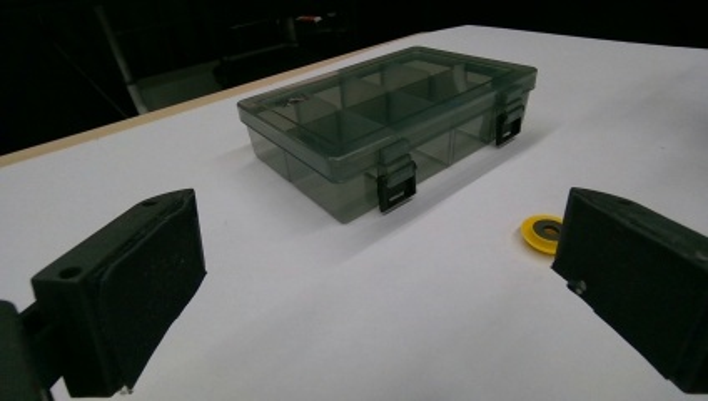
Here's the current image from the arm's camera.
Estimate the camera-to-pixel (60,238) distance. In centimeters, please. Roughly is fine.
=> 23
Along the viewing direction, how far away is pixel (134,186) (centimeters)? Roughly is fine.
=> 28
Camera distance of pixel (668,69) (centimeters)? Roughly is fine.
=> 39
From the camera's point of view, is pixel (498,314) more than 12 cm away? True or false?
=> True
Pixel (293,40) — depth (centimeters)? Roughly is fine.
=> 172
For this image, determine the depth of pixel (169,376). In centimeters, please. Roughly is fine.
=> 15
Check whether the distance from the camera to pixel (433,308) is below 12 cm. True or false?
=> False
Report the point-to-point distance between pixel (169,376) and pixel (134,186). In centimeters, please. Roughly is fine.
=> 18
